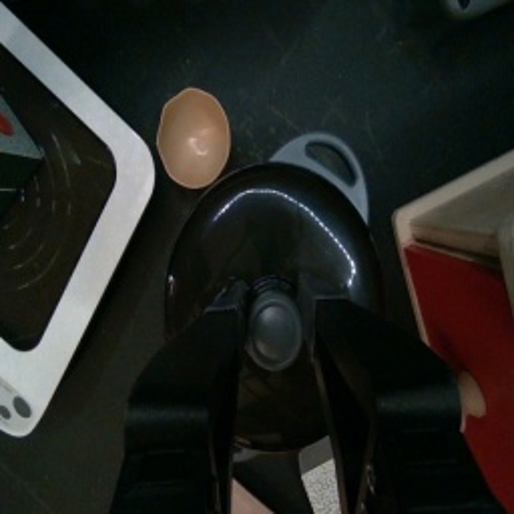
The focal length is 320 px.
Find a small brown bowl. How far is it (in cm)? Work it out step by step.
Position in the image: (195, 133)
Edges: (157, 137), (229, 137)
Apparent size = 229 - 157 = 72 px
Real size ≈ 4.4 cm
Depth = focal length · real size / apparent size = 320 · 4.4 / 72 = 19.6 cm
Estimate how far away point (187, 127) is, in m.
0.197
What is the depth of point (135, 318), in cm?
23.1
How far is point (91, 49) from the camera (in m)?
0.211
